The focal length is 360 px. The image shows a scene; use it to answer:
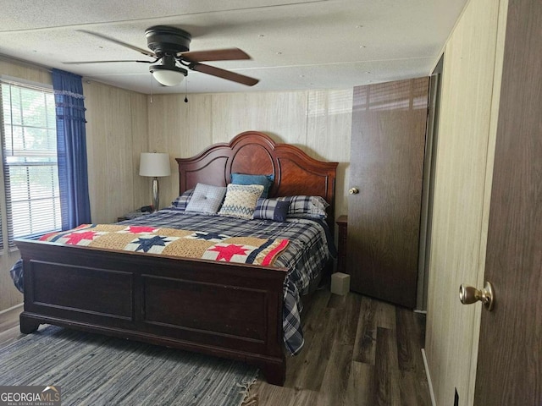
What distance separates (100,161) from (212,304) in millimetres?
2736

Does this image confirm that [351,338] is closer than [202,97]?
Yes

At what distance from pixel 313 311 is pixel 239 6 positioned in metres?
2.53

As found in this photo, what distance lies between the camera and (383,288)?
3527mm

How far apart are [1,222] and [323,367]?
9.84 ft

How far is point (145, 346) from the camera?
264 cm

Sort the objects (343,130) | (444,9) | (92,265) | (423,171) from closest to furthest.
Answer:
(444,9) → (92,265) → (423,171) → (343,130)

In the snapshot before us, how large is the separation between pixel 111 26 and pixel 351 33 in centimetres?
160

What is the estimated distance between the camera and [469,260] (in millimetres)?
1433

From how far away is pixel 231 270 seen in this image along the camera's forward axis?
2.27 meters

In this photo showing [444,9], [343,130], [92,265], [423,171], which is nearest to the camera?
[444,9]

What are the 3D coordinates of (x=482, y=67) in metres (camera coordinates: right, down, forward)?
(0.83, -0.53, 1.41)

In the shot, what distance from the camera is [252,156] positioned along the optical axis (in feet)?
14.8

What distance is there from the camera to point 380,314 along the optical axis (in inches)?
129

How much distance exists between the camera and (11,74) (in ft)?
10.6

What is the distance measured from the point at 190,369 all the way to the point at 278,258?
3.06ft

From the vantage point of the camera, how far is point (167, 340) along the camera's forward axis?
246 cm

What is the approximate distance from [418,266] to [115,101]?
392 cm

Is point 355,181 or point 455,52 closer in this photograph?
point 455,52

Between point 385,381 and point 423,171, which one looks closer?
point 385,381

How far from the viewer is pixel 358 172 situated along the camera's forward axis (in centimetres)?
361

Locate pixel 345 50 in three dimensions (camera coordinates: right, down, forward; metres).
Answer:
(0.58, -1.20, 2.80)

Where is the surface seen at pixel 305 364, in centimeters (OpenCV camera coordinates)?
(24, 111, 246)
